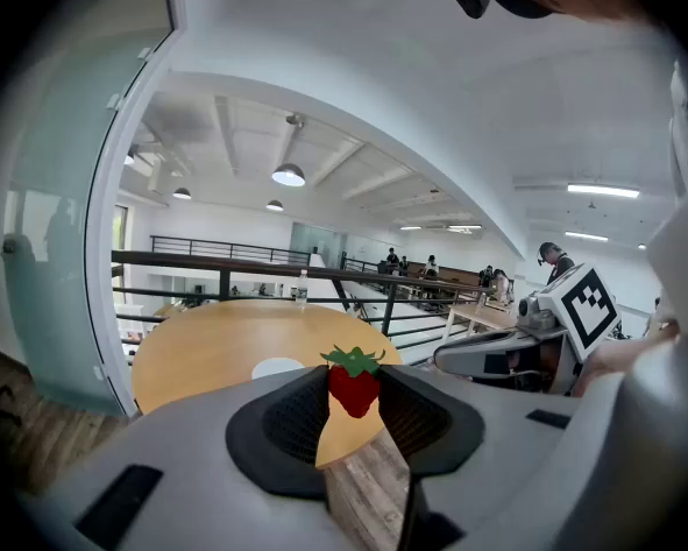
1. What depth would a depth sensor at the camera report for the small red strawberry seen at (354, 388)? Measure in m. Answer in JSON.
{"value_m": 0.09}
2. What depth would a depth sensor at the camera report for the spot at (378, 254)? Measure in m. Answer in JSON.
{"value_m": 7.57}
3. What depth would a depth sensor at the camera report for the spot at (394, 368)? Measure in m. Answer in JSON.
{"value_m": 0.09}
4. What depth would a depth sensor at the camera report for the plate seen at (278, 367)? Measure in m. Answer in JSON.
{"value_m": 0.48}
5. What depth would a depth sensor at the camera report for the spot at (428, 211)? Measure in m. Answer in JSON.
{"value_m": 6.01}
